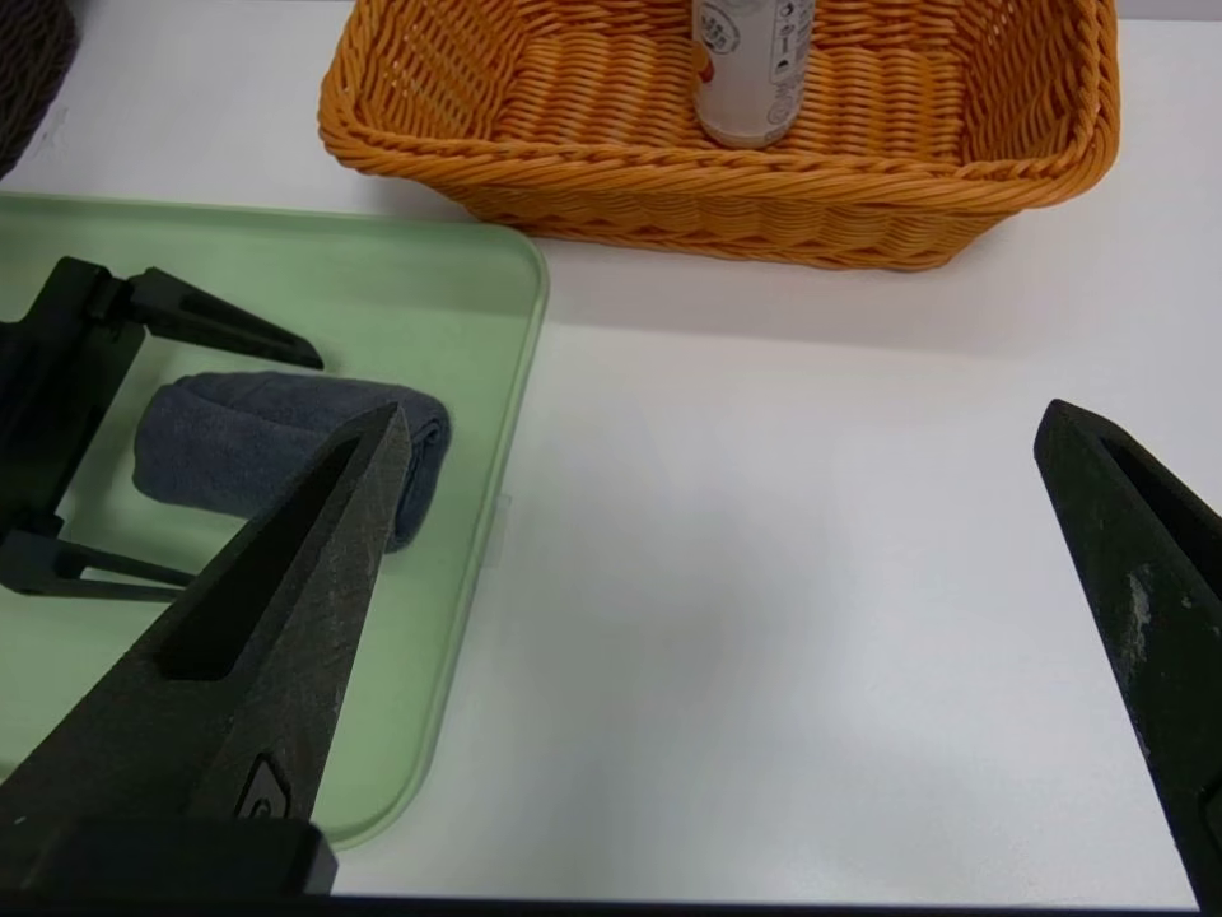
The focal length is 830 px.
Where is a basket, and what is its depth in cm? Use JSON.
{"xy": [508, 99], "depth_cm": 42.1}
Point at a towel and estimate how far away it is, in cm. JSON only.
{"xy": [237, 428], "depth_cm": 30.3}
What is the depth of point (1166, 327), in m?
0.35
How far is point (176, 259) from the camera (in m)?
0.41
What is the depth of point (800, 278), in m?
0.38
